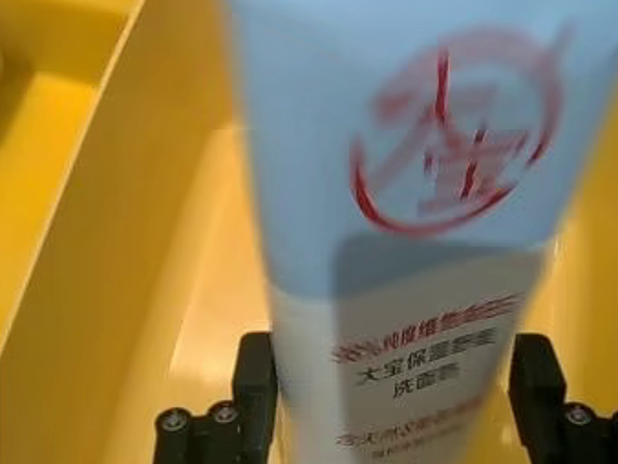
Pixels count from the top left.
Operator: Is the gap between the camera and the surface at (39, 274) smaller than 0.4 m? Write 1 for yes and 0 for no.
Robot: 1
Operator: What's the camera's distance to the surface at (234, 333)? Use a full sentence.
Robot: The camera sees the surface at (234, 333) at a depth of 0.32 m.
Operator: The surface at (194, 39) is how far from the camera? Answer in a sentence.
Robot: The distance from the camera to the surface at (194, 39) comes out to 0.27 m.
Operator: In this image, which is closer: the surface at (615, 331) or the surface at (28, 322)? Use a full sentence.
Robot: The nearer to the camera, of the surface at (615, 331) and the surface at (28, 322), is the surface at (28, 322).
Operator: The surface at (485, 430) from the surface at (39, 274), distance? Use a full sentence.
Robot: From the surface at (485, 430) to the surface at (39, 274) it is 0.19 m.
